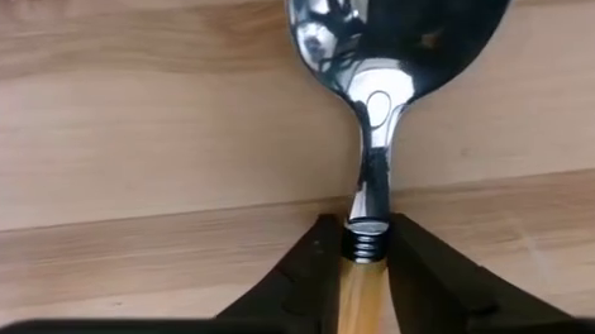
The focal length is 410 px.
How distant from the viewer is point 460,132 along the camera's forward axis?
0.319 feet

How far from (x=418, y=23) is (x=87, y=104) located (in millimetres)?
69

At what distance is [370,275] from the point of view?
98 millimetres

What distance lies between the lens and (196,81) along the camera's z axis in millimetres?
86

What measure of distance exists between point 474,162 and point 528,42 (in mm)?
31

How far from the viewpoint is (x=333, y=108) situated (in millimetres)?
91

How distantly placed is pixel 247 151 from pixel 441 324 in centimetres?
5.5

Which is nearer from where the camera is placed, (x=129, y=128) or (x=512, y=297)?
(x=512, y=297)

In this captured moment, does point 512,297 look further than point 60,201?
No

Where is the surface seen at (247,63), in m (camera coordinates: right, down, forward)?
(-0.010, -0.021, 0.085)

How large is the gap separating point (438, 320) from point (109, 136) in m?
0.075

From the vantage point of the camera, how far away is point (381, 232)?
0.095m

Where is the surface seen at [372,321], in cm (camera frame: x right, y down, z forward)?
(1.9, 3.9, 10.3)

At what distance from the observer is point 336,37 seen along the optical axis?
80 mm

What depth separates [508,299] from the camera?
0.059 metres

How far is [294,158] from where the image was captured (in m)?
0.097

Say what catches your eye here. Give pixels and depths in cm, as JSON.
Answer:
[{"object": "spoon", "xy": [394, 48], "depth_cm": 8.2}]
